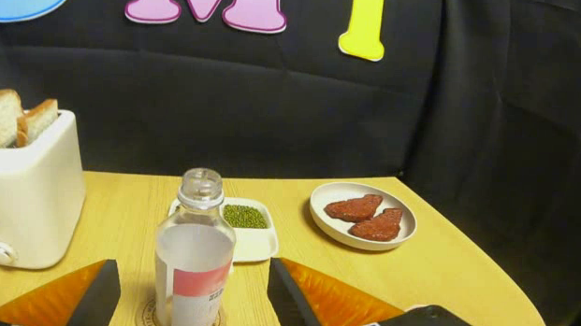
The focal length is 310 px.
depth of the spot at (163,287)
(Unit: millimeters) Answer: I'd say 199 millimeters.
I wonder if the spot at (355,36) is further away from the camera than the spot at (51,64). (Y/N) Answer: Y
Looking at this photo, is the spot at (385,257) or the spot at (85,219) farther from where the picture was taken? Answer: Farther: the spot at (385,257)
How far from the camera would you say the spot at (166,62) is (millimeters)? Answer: 544 millimeters or so.
